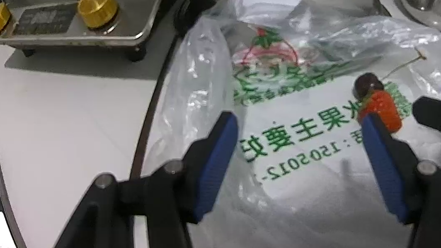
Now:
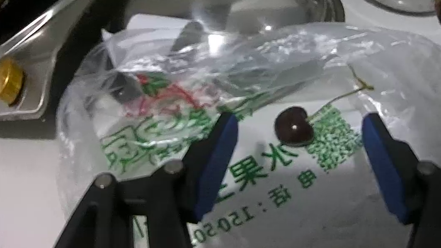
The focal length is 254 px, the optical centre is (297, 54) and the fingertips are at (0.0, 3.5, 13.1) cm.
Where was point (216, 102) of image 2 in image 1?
[313, 62]
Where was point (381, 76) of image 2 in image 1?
[433, 60]
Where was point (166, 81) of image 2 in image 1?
[280, 37]
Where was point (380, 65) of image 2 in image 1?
[434, 51]
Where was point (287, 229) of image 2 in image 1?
[365, 160]
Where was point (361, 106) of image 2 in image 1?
[415, 84]
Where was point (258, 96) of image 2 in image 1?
[343, 64]
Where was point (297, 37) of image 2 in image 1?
[383, 23]
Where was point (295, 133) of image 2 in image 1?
[373, 91]
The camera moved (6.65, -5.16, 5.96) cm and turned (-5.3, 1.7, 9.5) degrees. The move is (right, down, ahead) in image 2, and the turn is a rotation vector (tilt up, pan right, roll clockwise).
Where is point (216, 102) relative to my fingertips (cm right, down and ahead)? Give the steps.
Match in image 1: (313, 62)
Lens distortion: small
Without the rotation = (313, 62) rotated by (5.3, -1.7, -9.5) degrees = (305, 36)
Parallax in x = 305 − 216 = 89 px
Pixels from centre = 305 − 297 = 8 px
Depth = (focal length × move right − pixels from centre × move ahead) / parallax = (254 × 6.65 − 8 × 5.96) / 89 = (1689.1 − 47.68) / 89 = 1641.42 / 89 = 18.4 cm
Right of the camera ≈ -6.1 cm
Down from the camera ≈ 3.7 cm
From the fingertips = (right, down, depth) − fingertips = (-6.1, 3.7, 18.4) − (0.0, 3.5, 13.1) = (-6.1, 0.2, 5.3) cm
Would the fingertips close on that exact spot? no
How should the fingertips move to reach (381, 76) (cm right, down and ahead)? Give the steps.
Match in image 1: (433, 60)
Lens distortion: noticeable, but triangulation still works here
Without the rotation = (433, 60) rotated by (5.3, -1.7, -9.5) degrees = (421, 15)
Parallax in y = 15 − 76 = -61 px
Pixels from centre = 15 − 54 = -39 px
Depth = (focal length × move down − pixels from centre × move ahead) / parallax = (254 × (-5.16) − (-39) × 5.96) / (-61) = (-1310.64 − (-232.44)) / (-61) = -1078.2 / (-61) = 17.7 cm
Right of the camera ≈ 6.1 cm
Down from the camera ≈ 1.6 cm
From the fingertips = (right, down, depth) − fingertips = (6.1, 1.6, 17.7) − (0.0, 3.5, 13.1) = (6.1, -1.9, 4.6) cm
Would the fingertips close on that exact spot? no
